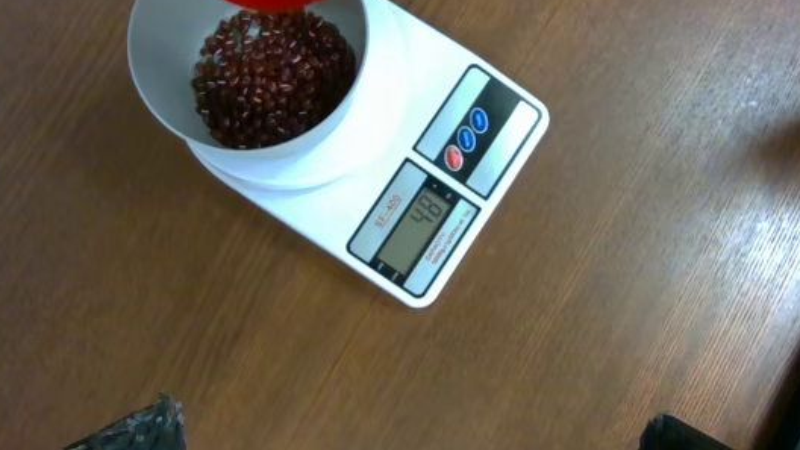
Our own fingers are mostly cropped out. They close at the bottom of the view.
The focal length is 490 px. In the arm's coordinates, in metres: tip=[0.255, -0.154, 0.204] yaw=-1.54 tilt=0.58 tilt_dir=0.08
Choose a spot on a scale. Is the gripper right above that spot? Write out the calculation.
Scale: at (390, 194)
Where the gripper would land: (427, 362)
Offset right in the image ≈ -0.023 m
Offset up in the image ≈ 0.102 m
Image right, in the arm's axes = (cos(yaw), sin(yaw)) = (cos(-1.54), sin(-1.54)) = (0.031, -1.000)
Image up, in the arm's axes = (-sin(yaw), cos(yaw)) = (1.000, 0.031)
Move = offset right × image right + offset up × image up = -0.023 × (0.031, -1.000) + 0.102 × (1.000, 0.031) = (0.101, 0.026) m
Goal = tip + move = (0.255, -0.154) + (0.101, 0.026) = (0.356, -0.128) m
Distance to move = √(0.101² + 0.026²) = 0.104 m
Lined up (within 0.02 m)? 0.104 ≥ 0.02, so no
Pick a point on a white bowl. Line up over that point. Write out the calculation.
White bowl: at (178, 15)
Where the gripper would land: (427, 362)
Offset right in the image ≈ -0.136 m
Offset up in the image ≈ 0.187 m
Image right, in the arm's axes = (cos(yaw), sin(yaw)) = (cos(-1.54), sin(-1.54)) = (0.031, -1.000)
Image up, in the arm's axes = (-sin(yaw), cos(yaw)) = (1.000, 0.031)
Move = offset right × image right + offset up × image up = -0.136 × (0.031, -1.000) + 0.187 × (1.000, 0.031) = (0.183, 0.142) m
Goal = tip + move = (0.255, -0.154) + (0.183, 0.142) = (0.438, -0.012) m
Distance to move = √(0.183² + 0.142²) = 0.232 m
Lined up before moving (within 0.02 m)? 0.232 ≥ 0.02, so no
